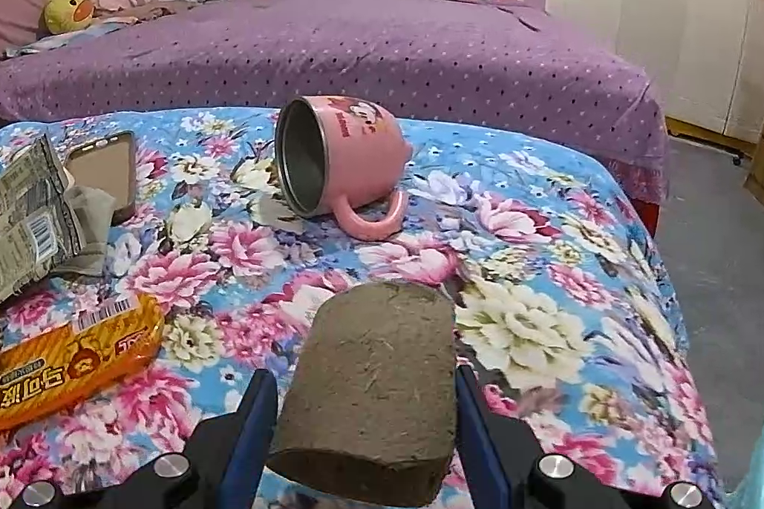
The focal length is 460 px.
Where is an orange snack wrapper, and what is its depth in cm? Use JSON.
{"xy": [54, 382], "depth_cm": 18.3}
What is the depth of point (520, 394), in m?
0.186
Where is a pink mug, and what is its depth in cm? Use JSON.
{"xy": [344, 152], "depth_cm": 26.4}
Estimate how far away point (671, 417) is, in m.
0.163
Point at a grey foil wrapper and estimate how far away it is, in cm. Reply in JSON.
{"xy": [10, 230], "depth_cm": 23.7}
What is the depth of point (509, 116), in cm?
88.7
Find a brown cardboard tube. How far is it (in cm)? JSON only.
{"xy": [370, 389], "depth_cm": 11.6}
